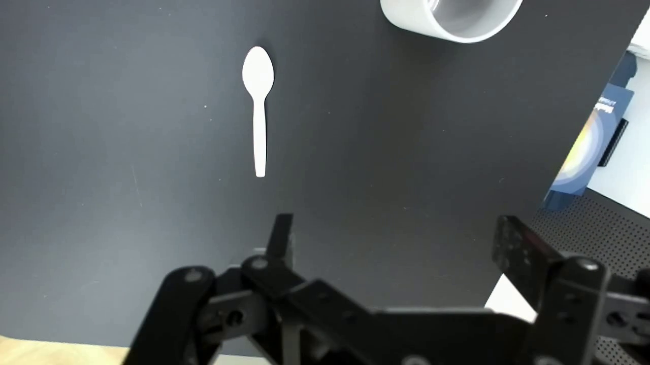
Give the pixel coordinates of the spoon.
(258, 76)
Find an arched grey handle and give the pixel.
Not in this picture.
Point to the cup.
(412, 17)
